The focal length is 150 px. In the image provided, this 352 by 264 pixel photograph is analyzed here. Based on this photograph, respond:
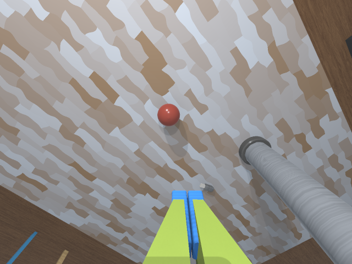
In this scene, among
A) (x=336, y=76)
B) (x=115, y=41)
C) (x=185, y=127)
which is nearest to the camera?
(x=115, y=41)

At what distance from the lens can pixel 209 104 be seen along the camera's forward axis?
0.391 meters

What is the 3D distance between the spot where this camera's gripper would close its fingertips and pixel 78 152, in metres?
0.432

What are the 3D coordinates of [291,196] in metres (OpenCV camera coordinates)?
(0.201, 0.113, 0.255)

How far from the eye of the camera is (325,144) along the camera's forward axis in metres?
0.451

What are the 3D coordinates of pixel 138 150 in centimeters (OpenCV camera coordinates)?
(-11.0, 5.4, 43.1)

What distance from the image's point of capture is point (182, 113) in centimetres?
39.7

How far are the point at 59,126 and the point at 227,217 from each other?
628 mm

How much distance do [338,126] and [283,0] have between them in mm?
383

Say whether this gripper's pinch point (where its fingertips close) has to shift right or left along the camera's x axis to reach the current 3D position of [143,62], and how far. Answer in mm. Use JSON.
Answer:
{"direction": "left", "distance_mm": 84}

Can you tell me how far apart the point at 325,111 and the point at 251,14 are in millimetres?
340

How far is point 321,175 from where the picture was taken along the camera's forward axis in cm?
49.5

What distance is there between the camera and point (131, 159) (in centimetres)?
44.1

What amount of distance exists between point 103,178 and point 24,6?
0.444m

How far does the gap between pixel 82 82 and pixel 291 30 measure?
0.510m

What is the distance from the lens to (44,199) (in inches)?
18.94

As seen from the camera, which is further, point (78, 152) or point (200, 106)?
point (78, 152)

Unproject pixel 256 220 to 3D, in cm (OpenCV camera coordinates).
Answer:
(31.1, 33.9, 56.0)

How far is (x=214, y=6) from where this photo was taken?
31.5cm

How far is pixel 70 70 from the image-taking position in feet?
1.140

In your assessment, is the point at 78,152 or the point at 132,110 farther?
the point at 78,152

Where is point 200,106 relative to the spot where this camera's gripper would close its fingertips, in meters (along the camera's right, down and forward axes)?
(0.058, -0.116, 0.287)

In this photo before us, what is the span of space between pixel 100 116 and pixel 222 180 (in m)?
0.420

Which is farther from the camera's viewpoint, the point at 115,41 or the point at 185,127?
the point at 185,127

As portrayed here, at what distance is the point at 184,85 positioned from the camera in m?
0.371

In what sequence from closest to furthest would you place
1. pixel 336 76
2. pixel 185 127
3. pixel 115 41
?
1. pixel 115 41
2. pixel 185 127
3. pixel 336 76
